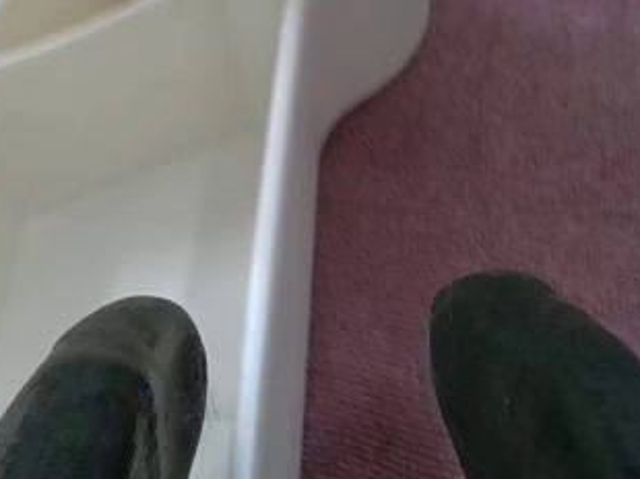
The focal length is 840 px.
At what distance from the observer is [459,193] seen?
0.160m

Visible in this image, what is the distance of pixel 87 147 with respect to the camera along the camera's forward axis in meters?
0.158

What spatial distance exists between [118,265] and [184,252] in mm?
16

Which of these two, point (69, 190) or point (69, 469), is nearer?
point (69, 469)

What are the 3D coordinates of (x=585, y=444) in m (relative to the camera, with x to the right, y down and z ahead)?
(0.020, 0.016, 0.066)

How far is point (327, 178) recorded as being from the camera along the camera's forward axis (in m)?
0.167

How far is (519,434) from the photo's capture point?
7.6 cm

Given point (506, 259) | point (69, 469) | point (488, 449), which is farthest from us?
point (506, 259)

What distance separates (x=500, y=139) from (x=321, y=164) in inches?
1.38

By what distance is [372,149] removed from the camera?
0.555 feet

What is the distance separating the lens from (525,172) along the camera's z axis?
160 mm

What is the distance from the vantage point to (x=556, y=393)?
7.2cm

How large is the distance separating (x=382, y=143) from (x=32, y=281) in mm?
77

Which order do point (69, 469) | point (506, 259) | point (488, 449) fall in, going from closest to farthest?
point (69, 469)
point (488, 449)
point (506, 259)

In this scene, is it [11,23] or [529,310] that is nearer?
[529,310]

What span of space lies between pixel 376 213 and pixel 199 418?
2.99 inches

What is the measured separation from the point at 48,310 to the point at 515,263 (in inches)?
3.44

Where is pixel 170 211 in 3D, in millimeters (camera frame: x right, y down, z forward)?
(-28, -5, 157)

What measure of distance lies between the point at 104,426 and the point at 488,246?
0.101 m

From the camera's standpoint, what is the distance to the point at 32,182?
0.168 metres

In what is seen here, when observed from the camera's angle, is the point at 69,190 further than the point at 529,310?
Yes

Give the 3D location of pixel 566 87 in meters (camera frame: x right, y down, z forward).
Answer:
(0.049, -0.030, 0.170)

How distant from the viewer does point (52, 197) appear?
0.559 ft
